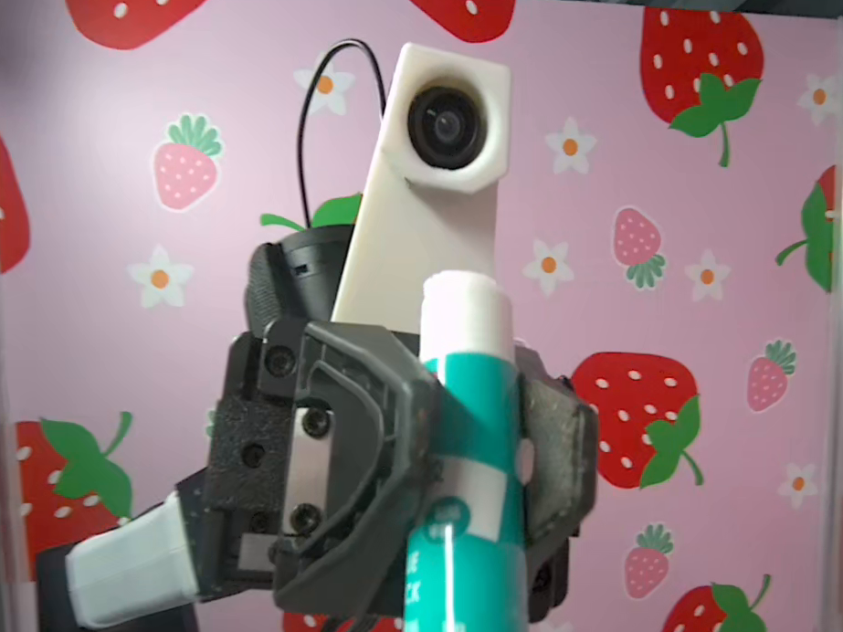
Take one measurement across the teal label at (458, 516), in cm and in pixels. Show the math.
True span ≈ 1.8 cm
Opposite edges: (421, 516), (521, 516)
Span in the image = 521 − 421 = 100 px
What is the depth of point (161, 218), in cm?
63.1
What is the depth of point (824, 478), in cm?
81.4
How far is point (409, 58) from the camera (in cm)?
16.9
